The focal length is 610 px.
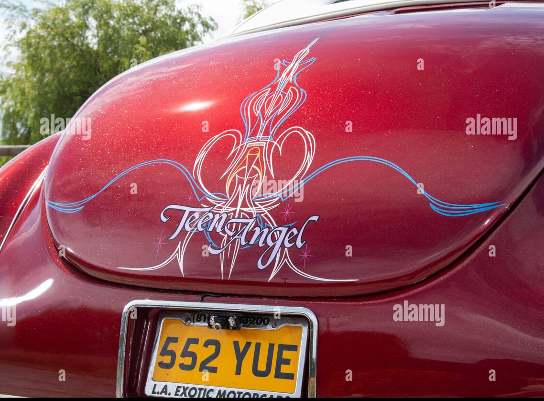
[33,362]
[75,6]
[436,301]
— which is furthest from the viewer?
[75,6]

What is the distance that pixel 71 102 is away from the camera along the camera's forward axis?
23.1 m

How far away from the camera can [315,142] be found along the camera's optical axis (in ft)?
5.37

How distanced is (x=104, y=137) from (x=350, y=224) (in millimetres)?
890

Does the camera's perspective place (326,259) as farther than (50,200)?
No

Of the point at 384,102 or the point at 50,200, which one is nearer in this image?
the point at 384,102

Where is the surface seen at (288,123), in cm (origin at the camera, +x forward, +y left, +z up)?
(170, -4, 21)

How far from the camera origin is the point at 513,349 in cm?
133

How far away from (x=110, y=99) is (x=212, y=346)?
97 centimetres

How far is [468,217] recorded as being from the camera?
4.74 ft

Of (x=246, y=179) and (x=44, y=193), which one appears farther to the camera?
(x=44, y=193)

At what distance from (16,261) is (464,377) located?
140 centimetres

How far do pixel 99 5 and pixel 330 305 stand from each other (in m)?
24.2

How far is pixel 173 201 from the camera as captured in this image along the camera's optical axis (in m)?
1.71

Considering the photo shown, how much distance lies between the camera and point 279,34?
6.84 feet

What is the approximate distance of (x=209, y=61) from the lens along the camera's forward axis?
2032mm

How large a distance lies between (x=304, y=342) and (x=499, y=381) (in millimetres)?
457

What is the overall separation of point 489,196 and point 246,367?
733mm

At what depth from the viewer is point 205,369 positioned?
1.59m

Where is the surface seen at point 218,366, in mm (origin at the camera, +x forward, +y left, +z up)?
(1581, 138, -429)

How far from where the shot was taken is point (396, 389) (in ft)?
4.63

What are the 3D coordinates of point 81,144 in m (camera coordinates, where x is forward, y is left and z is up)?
(2.00, 0.62, 0.18)

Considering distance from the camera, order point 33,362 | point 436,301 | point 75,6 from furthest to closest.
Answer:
point 75,6
point 33,362
point 436,301
